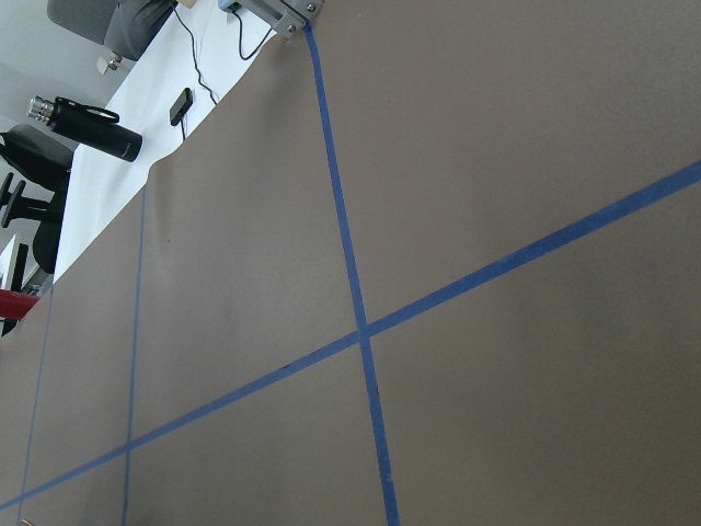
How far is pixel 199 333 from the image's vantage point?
1.851 ft

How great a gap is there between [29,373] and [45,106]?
0.552 m

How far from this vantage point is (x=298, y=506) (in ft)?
1.281

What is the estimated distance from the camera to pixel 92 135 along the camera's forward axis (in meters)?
1.127

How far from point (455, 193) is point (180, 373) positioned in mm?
386

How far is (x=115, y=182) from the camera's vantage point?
125.0cm

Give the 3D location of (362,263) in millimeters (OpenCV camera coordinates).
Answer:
(9, 2, 409)

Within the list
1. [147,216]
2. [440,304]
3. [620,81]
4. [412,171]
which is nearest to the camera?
[620,81]

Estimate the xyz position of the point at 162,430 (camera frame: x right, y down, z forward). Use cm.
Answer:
(-21.3, 19.1, 57.1)

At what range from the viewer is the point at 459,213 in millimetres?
352

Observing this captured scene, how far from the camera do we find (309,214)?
0.475 m

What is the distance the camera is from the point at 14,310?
1198 millimetres

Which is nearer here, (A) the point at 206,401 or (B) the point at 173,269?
(A) the point at 206,401

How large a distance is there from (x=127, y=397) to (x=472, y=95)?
0.561 meters

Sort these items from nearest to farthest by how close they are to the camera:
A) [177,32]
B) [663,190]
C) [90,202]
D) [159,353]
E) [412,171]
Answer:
[663,190], [412,171], [159,353], [177,32], [90,202]

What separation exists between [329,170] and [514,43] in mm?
190

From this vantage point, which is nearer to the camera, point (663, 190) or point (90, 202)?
point (663, 190)

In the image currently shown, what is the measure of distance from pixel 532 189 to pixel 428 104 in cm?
12.5

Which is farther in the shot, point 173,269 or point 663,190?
point 173,269

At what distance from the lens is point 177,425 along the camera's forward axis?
1.797 ft

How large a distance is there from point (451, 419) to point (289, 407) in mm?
161

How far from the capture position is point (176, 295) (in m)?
0.626

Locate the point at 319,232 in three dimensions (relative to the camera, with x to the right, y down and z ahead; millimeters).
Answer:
(-29, -26, 458)
